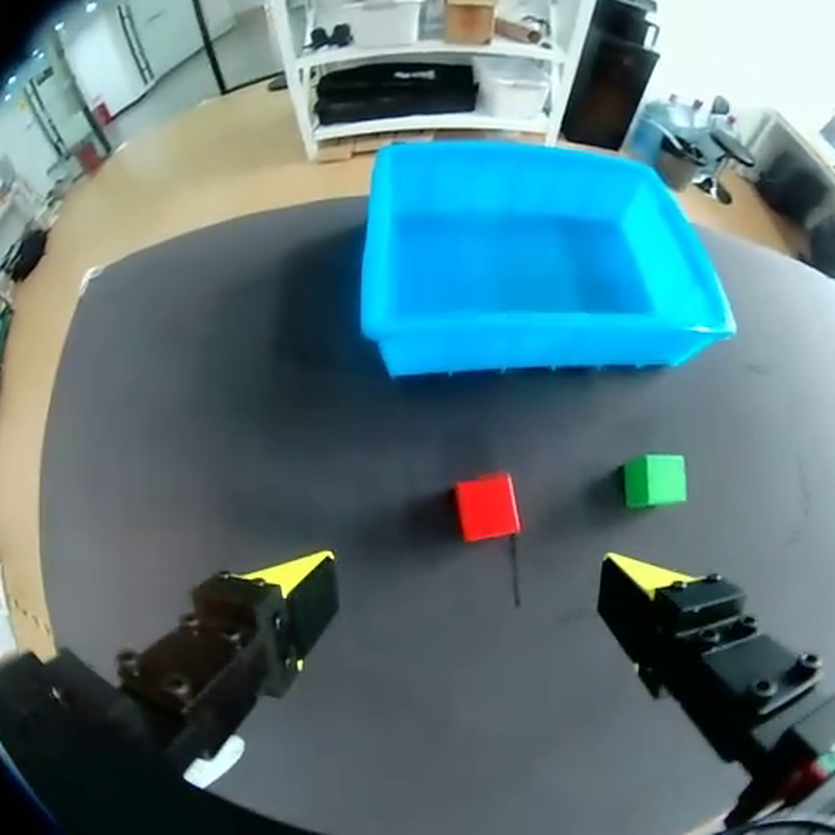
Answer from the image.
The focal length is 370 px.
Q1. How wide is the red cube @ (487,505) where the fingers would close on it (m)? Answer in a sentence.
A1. A gripper closing on the red cube @ (487,505) needs an opening of about 0.031 meters.

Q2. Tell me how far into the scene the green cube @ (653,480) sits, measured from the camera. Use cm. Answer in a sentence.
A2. The green cube @ (653,480) is at a depth of 19.8 centimeters.

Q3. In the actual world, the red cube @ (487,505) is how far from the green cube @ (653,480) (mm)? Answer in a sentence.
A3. The estimated distance from the green cube @ (653,480) to the red cube @ (487,505) is 102 millimeters.

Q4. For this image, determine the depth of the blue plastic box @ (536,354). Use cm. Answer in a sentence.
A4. Looking through the camera, the blue plastic box @ (536,354) is about 21.7 centimeters away.

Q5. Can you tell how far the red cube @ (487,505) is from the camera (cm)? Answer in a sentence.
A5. The z-distance from the camera to the red cube @ (487,505) is 18.6 centimeters.

